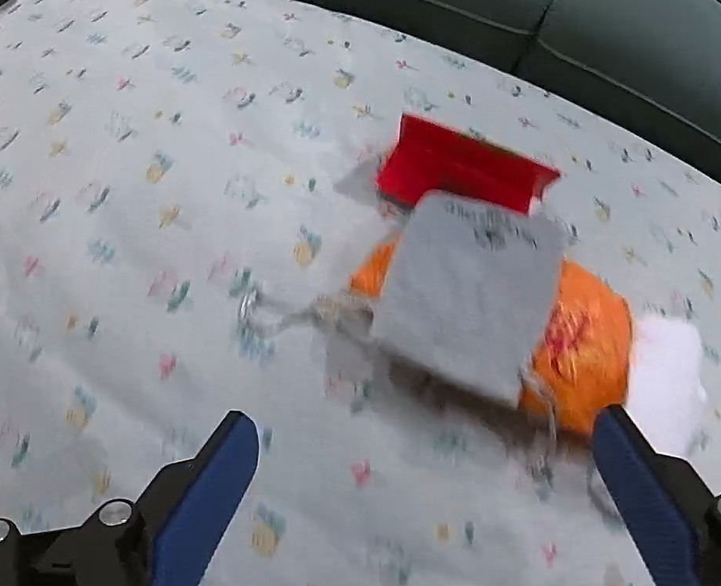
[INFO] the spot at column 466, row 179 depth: 26.4 centimeters
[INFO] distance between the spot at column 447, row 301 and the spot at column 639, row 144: 26.0 centimeters
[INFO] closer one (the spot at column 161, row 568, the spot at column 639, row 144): the spot at column 161, row 568
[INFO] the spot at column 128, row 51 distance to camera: 28.5 centimeters
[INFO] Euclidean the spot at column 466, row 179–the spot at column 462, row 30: 50.3 centimeters
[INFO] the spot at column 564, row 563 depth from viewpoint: 18.7 centimeters
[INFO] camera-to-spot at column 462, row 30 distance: 63.3 centimeters
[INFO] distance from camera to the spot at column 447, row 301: 20.2 centimeters
